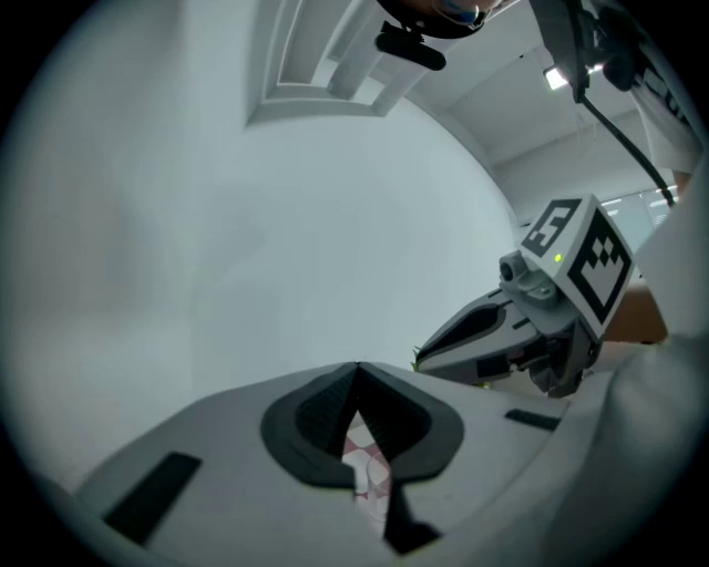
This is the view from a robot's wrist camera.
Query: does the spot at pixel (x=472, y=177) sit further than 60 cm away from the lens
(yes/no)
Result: Yes.
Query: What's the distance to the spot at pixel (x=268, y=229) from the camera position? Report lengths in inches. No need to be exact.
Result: I'd estimate 15 in.
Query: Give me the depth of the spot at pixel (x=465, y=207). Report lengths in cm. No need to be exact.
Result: It's 87 cm away.
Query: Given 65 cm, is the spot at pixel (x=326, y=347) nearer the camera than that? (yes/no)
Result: Yes.
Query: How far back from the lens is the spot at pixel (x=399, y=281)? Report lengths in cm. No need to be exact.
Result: Around 54 cm.
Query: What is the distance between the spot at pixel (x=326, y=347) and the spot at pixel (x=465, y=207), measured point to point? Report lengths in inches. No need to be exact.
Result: 43 in or so.
